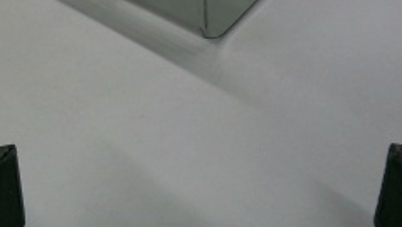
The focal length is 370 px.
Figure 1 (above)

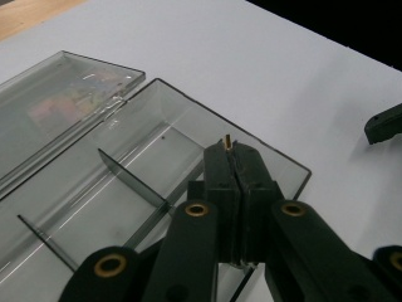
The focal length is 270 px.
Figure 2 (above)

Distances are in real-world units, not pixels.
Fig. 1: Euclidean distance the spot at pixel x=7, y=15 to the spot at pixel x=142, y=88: 8.8 cm
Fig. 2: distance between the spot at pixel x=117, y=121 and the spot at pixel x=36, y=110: 8.5 cm
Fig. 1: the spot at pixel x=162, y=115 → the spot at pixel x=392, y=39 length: 9.2 cm
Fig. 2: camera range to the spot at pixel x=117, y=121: 18.2 cm
